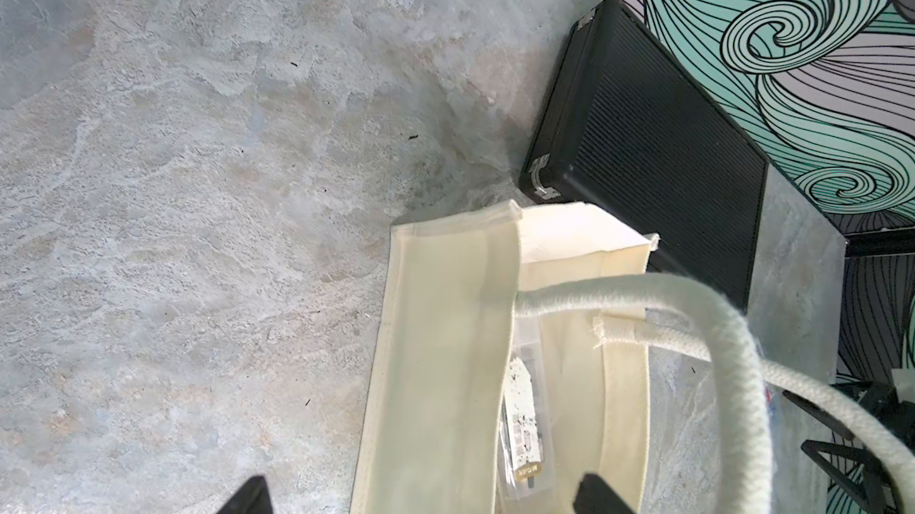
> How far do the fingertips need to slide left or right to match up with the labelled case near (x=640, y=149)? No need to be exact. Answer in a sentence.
The side-to-side move that centers the gripper on the labelled case near (x=640, y=149) is 0.22 meters right.
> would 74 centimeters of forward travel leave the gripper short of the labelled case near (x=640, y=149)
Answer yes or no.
no
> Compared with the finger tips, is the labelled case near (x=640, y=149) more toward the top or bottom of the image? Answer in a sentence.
The labelled case near (x=640, y=149) is closer to the top edge than the finger tips.
